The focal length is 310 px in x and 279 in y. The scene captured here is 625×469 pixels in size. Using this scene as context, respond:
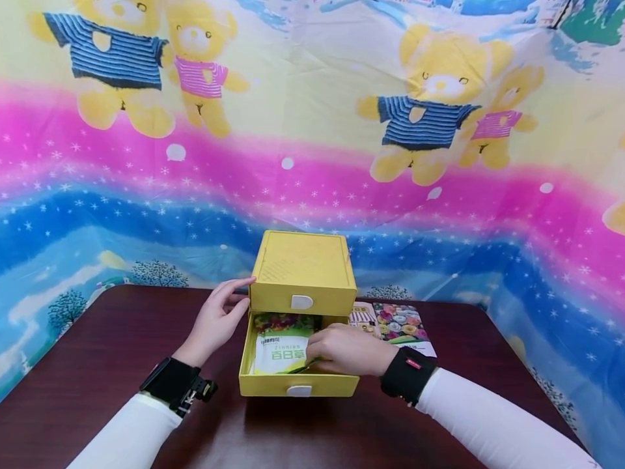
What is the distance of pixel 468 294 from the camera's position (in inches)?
34.99

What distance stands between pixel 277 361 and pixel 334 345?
12.7 cm

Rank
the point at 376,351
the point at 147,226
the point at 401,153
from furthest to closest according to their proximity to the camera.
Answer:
the point at 147,226 > the point at 401,153 > the point at 376,351

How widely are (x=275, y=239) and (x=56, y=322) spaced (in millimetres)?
493

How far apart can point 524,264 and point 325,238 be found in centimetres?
50.2

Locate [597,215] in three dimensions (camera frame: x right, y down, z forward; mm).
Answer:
(535, -40, 572)

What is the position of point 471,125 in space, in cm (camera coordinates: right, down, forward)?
(31.7, -24.2, 61.2)

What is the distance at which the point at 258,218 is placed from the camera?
670 mm

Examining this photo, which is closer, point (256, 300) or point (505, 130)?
point (256, 300)

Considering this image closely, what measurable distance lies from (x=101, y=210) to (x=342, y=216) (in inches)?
21.61

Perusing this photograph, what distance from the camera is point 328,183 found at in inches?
27.29

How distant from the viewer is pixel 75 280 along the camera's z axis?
2.288 feet

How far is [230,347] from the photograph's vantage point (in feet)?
1.974

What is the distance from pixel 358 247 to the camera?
77.3 centimetres

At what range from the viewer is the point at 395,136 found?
0.609 m

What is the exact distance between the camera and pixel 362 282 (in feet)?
2.751

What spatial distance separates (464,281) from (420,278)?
124mm

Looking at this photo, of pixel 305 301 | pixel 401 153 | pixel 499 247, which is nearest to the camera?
pixel 305 301

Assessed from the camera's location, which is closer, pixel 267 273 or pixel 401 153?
pixel 267 273

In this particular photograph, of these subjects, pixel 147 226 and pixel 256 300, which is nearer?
pixel 256 300

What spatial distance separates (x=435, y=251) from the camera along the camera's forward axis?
31.62 inches

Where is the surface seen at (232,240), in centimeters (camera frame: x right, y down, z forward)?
(-20.1, 1.8, 77.1)

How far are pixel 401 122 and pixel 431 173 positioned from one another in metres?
0.156
